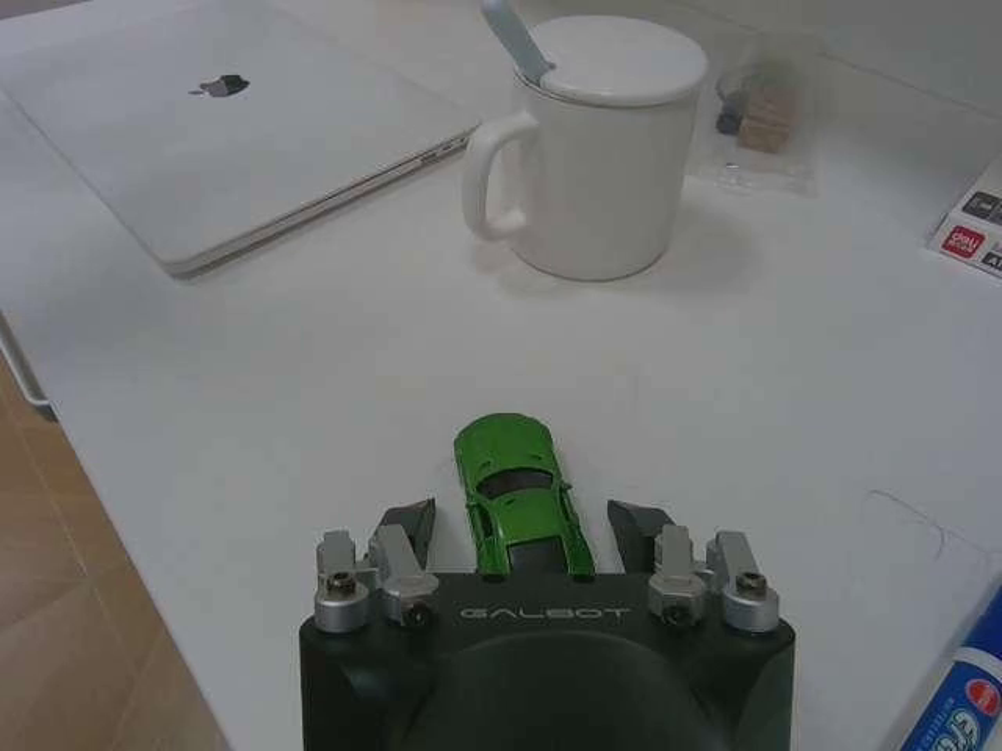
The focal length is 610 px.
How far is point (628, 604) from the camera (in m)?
0.129
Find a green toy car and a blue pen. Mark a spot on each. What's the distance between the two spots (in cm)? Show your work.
Green toy car: at (523, 520), depth ~ 20.1 cm
Blue pen: at (958, 720), depth ~ 17.3 cm
Offset in the image plane ~ 13.3 cm
Depth offset = 20.1 - 17.3 = 2.8 cm
Straight-line distance = sqrt(offset in the image plane**2 + depth offset**2) = sqrt(13.3**2 + 2.8**2) = 13.6 cm
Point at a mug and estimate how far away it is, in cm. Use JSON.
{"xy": [592, 171], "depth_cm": 26.8}
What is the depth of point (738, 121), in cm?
39.5
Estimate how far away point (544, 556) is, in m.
0.194
